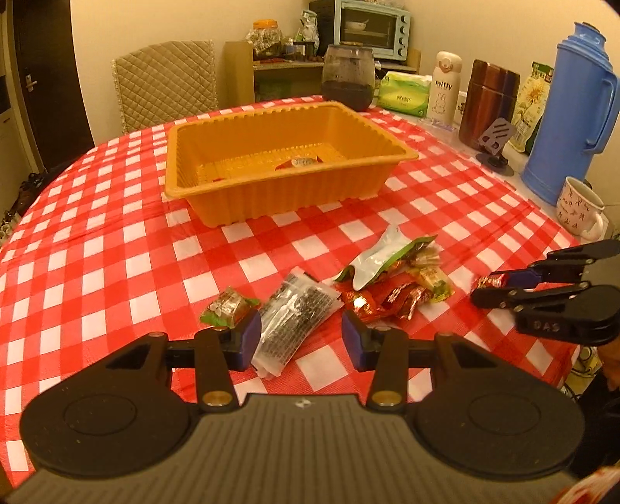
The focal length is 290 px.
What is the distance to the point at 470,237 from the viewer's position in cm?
29.4

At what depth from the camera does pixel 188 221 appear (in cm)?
30.3

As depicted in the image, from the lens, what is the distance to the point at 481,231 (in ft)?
0.993

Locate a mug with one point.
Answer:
(577, 205)

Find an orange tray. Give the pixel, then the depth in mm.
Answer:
(217, 193), 255 mm

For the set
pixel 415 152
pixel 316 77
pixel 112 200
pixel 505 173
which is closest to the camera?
pixel 415 152

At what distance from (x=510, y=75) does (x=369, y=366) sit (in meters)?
0.620

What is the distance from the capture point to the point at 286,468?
1.56 inches

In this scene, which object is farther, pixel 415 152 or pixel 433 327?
pixel 415 152

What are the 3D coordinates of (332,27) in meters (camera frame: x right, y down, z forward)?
(0.135, -0.976, 1.030)

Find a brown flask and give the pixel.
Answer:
(488, 101)

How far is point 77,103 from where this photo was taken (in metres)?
1.888

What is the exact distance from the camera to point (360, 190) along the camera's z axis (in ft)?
1.086

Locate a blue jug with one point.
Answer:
(570,113)

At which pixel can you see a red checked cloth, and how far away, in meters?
(97, 248), 0.268 meters

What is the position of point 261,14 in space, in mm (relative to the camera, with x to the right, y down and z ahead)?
(-199, -1127, 1075)

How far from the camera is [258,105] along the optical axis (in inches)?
25.48

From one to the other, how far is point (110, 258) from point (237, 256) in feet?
0.471

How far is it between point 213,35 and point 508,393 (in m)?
1.508

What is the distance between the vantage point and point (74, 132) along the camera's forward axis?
6.739 ft

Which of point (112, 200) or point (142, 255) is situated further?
point (112, 200)

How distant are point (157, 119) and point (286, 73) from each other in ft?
2.354
